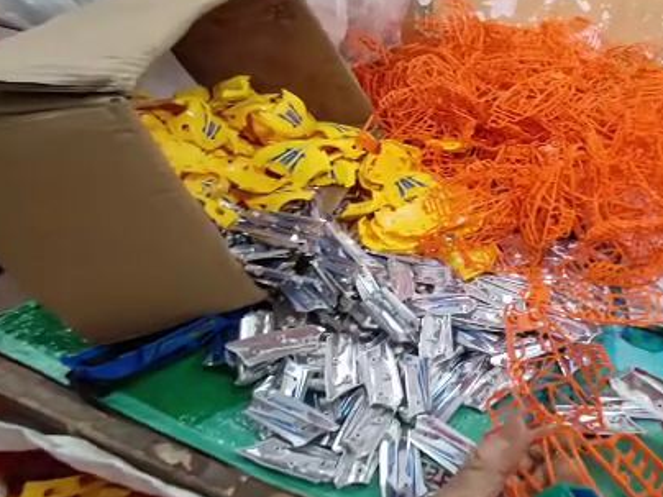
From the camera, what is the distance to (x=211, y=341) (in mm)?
471

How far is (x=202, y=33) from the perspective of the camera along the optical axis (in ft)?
1.921

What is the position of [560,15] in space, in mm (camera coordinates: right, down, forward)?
(373, -533, 767)

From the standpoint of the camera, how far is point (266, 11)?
543 mm

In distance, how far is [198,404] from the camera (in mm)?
445

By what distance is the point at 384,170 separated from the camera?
0.589 metres

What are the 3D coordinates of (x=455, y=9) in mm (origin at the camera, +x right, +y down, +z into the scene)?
(164, -459, 687)

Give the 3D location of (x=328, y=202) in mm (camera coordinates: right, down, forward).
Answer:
(-1, -63, 560)

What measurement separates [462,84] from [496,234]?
0.253 m

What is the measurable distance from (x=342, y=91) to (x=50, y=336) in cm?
39.4

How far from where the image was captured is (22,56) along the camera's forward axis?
14.42 inches

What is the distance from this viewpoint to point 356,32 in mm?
684

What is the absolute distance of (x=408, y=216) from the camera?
1.745 ft

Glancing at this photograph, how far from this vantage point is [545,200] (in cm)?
46.8
